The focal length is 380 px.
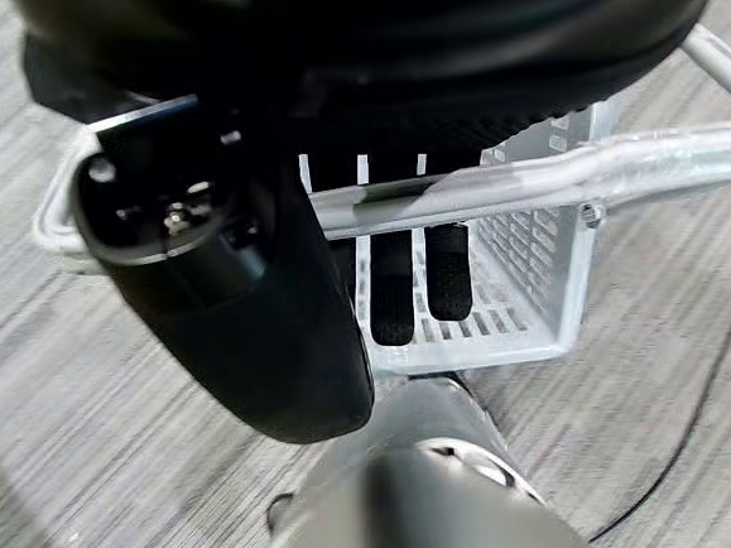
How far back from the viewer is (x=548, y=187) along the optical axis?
0.321 feet

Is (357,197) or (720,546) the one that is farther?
(720,546)

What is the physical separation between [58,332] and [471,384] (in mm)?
739

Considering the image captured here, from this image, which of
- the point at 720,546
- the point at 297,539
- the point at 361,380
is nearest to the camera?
the point at 361,380

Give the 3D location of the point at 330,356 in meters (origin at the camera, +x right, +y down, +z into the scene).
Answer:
(-0.007, 0.017, 0.076)

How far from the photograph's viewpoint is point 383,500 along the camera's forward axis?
170mm

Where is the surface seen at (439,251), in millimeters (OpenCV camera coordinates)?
(26, -8, 134)

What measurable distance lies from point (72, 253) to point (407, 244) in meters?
0.134

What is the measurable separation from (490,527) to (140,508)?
2.148ft

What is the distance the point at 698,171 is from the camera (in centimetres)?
13.7

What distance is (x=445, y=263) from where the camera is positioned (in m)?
0.134

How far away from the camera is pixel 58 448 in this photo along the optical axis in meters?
0.631

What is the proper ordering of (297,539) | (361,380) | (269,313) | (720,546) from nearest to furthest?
(269,313) → (361,380) → (297,539) → (720,546)

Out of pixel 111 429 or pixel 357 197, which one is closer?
pixel 357 197

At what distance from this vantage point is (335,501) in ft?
0.564

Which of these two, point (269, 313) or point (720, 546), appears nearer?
point (269, 313)

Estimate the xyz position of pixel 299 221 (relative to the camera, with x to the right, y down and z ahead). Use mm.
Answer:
(-11, -9, 63)

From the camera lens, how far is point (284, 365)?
70mm

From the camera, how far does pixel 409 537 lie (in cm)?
14.8

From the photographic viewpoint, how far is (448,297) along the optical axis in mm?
133

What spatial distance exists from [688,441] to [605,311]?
22.5 cm

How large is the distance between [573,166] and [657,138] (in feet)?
0.196

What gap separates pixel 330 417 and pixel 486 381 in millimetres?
585
